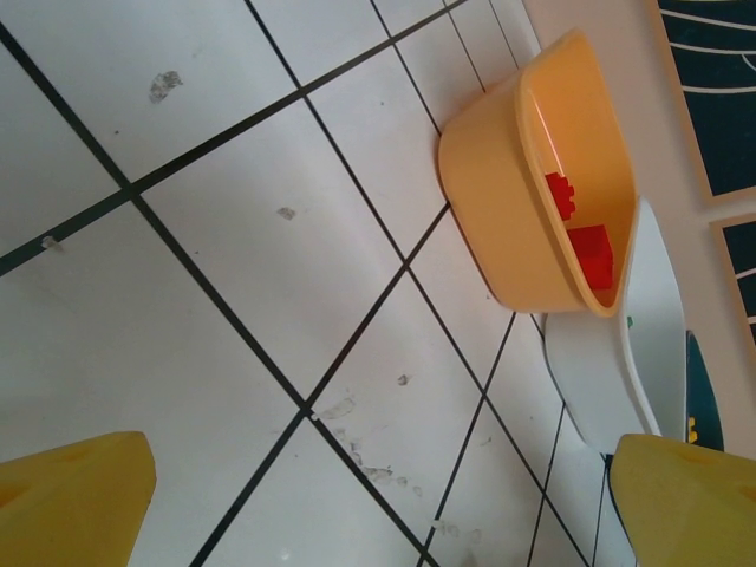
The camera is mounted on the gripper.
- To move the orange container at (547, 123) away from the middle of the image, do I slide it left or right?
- right
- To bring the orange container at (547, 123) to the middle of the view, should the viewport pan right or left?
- right
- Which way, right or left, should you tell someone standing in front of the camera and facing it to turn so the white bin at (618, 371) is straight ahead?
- left
